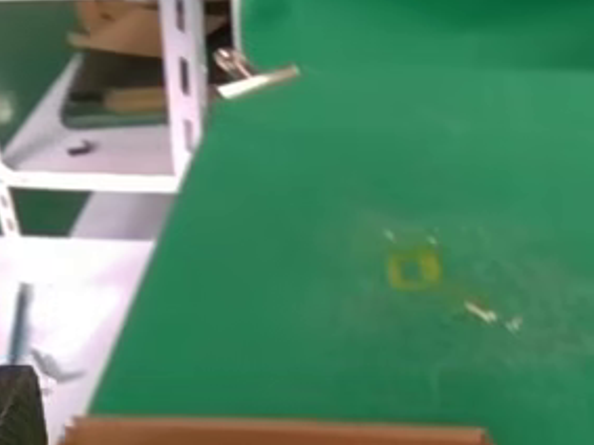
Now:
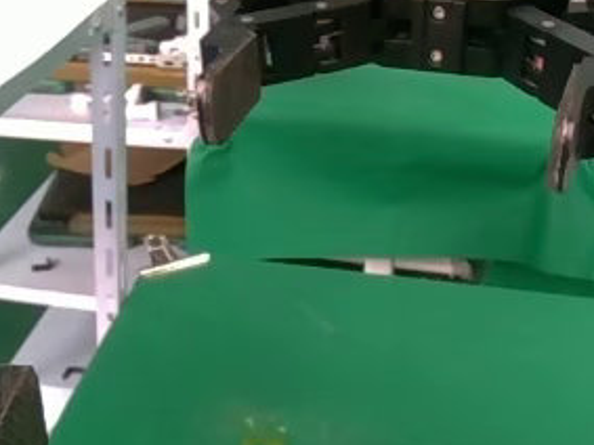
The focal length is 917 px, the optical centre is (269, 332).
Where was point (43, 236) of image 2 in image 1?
[77, 118]
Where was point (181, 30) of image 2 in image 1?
out of view
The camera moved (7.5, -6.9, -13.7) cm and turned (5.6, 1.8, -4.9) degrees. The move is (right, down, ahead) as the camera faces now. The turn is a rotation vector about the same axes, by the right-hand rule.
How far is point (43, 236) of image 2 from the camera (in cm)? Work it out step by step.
Same point in image 1: (77, 118)
Lens distortion: small
Corrected for the turn = (77, 118) rotated by (-5.6, -1.8, 4.9) degrees = (66, 193)
Disparity in y = 193 - 236 = -43 px
Pixels from centre = 193 - 332 = -139 px
Depth = (focal length · move down - pixels from centre · move ahead) / disparity = (917 · (-6.9) - (-139) · (-13.7)) / (-43) = (-6327.3 - 1904.3) / (-43) = -8231.6 / (-43) = 191.4 cm
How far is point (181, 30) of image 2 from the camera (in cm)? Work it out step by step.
Same point in image 1: out of view, so can't triangulate
Depth ≈ 171.3 cm
